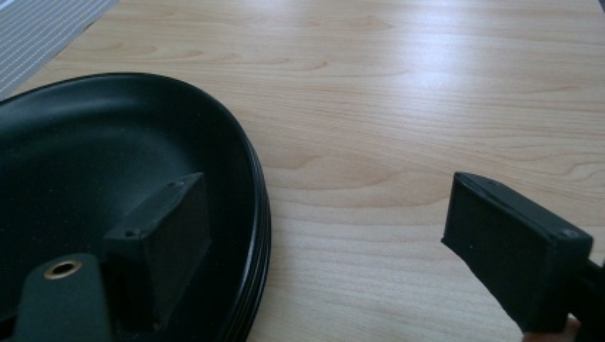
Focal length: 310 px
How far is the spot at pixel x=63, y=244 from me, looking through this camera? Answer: 17 cm
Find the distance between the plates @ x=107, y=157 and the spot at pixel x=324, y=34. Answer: 20 cm
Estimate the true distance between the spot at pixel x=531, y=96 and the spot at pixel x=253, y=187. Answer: 20 cm
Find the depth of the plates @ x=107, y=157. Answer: 19 cm
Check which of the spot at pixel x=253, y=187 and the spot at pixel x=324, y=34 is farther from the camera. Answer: The spot at pixel x=324, y=34
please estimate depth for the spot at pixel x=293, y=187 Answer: 19 cm
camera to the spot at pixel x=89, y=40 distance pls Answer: 32 cm
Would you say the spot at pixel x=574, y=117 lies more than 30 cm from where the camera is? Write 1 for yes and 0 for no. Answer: 0
